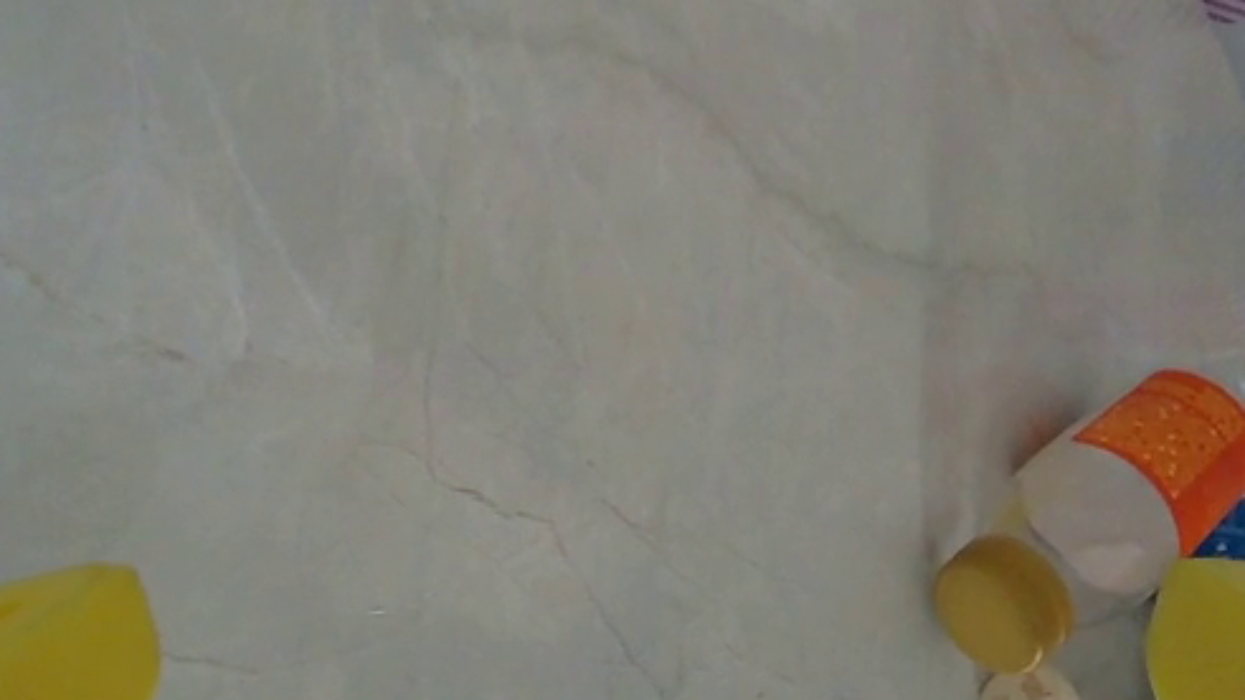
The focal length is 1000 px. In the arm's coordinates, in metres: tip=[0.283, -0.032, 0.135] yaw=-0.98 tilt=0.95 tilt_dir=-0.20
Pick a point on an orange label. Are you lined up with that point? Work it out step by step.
Orange label: at (1177, 427)
Where the gripper would land, going straight down: (180, 513)
Gap right in the image ≈ 0.327 m
Gap up in the image ≈ 0.006 m
Image right, in the arm's axes = (cos(yaw), sin(yaw)) = (cos(-0.98), sin(-0.98)) = (0.557, -0.830)
Image up, in the arm's axes = (-sin(yaw), cos(yaw)) = (0.830, 0.557)
Move = gap right × image right + gap up × image up = 0.327 × (0.557, -0.830) + 0.006 × (0.830, 0.557) = (0.187, -0.268) m
Target = tip + move = (0.283, -0.032) + (0.187, -0.268) = (0.470, -0.300) m
Distance to move = √(0.187² + (-0.268)²) = 0.327 m
Lined up (within 0.02 m)? 0.327 ≥ 0.02, so no
